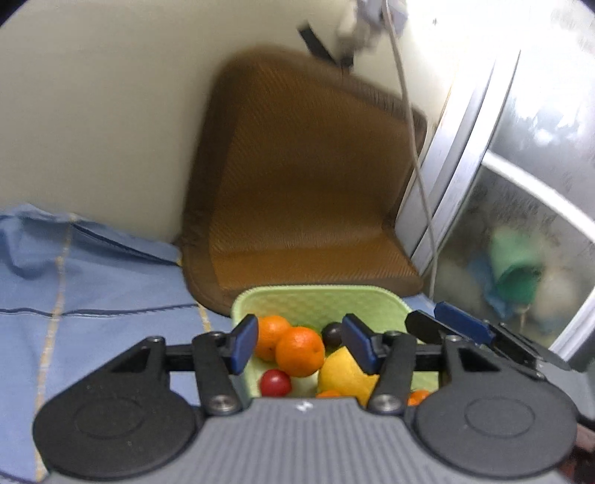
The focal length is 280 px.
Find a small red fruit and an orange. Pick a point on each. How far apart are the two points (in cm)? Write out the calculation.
Small red fruit: pixel (275, 382), depth ~ 18.6 cm
Orange: pixel (300, 347), depth ~ 19.2 cm
Offset across the image ~ 3.2 cm
Depth offset = 19.2 - 18.6 = 0.6 cm
Total distance = sqrt(offset across the image**2 + depth offset**2) = sqrt(3.2**2 + 0.6**2) = 3.3 cm
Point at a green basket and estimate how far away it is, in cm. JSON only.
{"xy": [312, 306], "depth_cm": 25.9}
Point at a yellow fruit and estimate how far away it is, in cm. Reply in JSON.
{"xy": [339, 373], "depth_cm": 18.2}
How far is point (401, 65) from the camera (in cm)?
22.6
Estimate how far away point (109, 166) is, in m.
0.246
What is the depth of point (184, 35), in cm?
20.1
